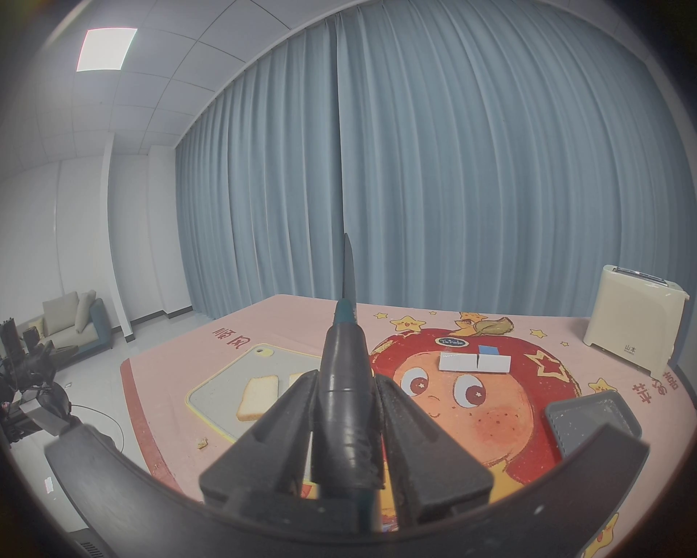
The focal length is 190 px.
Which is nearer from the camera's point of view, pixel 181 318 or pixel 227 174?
pixel 227 174

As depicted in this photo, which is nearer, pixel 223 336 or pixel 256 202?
pixel 223 336

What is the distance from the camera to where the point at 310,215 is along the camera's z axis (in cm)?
115.2

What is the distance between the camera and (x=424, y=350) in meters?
0.326

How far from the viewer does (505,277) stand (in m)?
0.754

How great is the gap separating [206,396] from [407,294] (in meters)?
0.984

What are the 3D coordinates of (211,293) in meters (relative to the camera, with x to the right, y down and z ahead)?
(-1.728, 0.177, 2.058)

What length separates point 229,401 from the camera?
0.218m

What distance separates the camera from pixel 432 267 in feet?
2.994

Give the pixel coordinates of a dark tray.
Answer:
[591,424]

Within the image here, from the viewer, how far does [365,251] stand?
3.486 feet

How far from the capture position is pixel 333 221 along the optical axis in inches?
42.28

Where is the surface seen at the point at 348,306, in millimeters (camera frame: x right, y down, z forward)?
(0, 15, 105)

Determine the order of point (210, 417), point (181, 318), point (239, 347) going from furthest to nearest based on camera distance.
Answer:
1. point (181, 318)
2. point (239, 347)
3. point (210, 417)

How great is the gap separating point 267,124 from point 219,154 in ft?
2.518

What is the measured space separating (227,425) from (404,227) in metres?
1.031

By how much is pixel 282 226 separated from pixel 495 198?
133.7 centimetres

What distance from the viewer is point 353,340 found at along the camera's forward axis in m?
0.080
